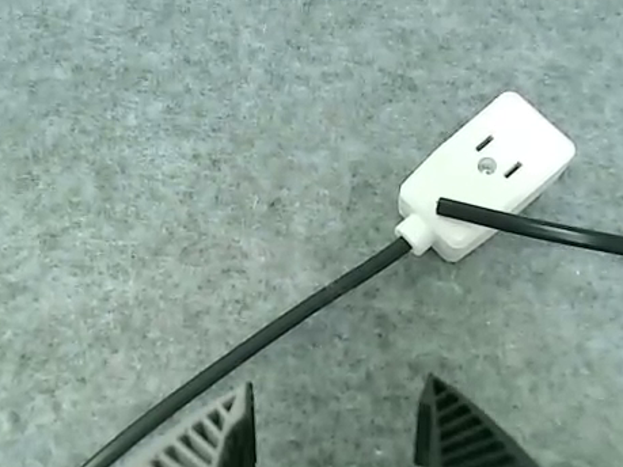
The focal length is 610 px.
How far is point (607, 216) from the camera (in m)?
0.208
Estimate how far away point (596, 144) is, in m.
0.219
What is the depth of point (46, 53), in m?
0.212
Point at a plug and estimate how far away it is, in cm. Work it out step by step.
Location: (506, 155)
Endpoints: (410, 242), (546, 118)
Span in pixels = √((546 − 410)² + (242 − 118)²) = 184 px
Real span ≈ 5.6 cm
Distance = focal length × real span / span in pixels = 610 × 5.6 / 184 = 18.6 cm
